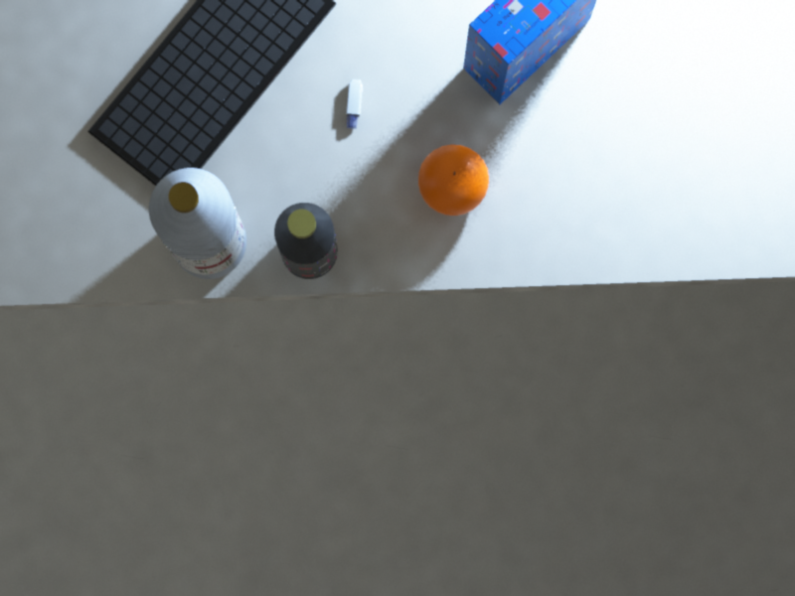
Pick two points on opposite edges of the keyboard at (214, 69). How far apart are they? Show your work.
Real size ≈ 12.9 cm
Edge pixels: (170, 33), (254, 102)
Size in the image = √((254 − 170)² + (102 − 33)²) = 109 px
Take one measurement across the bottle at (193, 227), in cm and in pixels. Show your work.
Real size ≈ 8.5 cm
Edge pixels: (165, 246), (232, 201)
Size in the image = √((232 − 165)² + (246 − 201)²) = 81 px
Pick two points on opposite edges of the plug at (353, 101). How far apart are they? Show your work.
Real size ≈ 5.6 cm
Edge pixels: (351, 127), (356, 79)
Size in the image = √((356 − 351)² + (127 − 79)²) = 48 px
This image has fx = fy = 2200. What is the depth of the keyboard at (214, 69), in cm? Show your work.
Depth = focal length × real size ÷ size in the image = 2200 × 12.9 ÷ 109 = 260.4 cm
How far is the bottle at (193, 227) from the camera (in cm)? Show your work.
Depth = focal length × real size ÷ size in the image = 2200 × 8.5 ÷ 81 = 230.9 cm
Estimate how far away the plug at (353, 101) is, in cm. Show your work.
Depth = focal length × real size ÷ size in the image = 2200 × 5.6 ÷ 48 = 256.7 cm
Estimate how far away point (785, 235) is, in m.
2.557
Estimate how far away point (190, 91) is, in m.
2.564
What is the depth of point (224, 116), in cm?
255.7
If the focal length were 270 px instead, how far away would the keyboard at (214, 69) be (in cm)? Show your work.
Depth = focal length × real size ÷ size in the image = 270 × 12.9 ÷ 109 = 32.0 cm
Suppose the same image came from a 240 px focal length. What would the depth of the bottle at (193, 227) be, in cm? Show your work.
Depth = focal length × real size ÷ size in the image = 240 × 8.5 ÷ 81 = 25.2 cm
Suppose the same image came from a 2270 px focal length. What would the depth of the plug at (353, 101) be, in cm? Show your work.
Depth = focal length × real size ÷ size in the image = 2270 × 5.6 ÷ 48 = 264.8 cm
